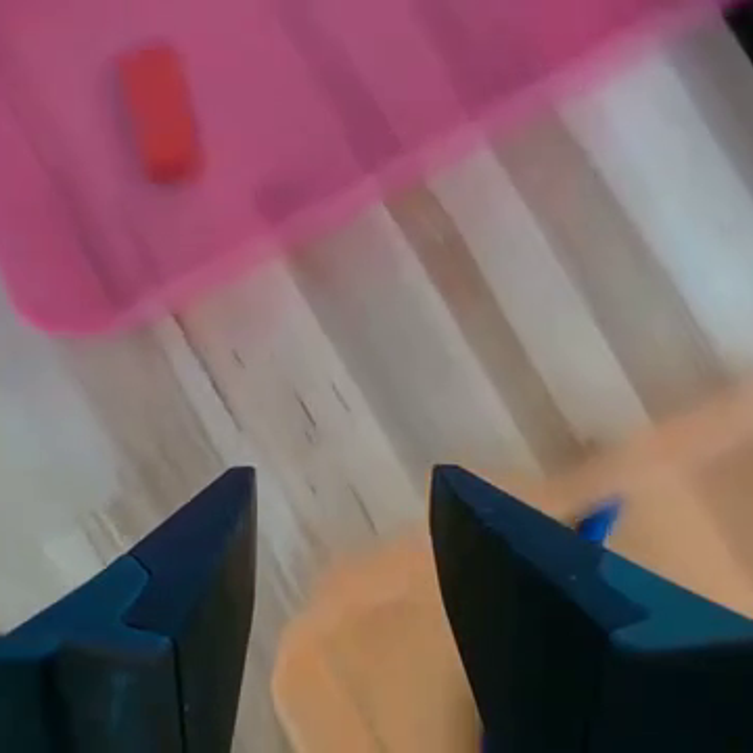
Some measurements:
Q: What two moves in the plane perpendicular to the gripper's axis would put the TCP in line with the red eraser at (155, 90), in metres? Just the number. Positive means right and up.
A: (-0.060, 0.067)
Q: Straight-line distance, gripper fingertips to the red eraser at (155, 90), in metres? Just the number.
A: 0.198
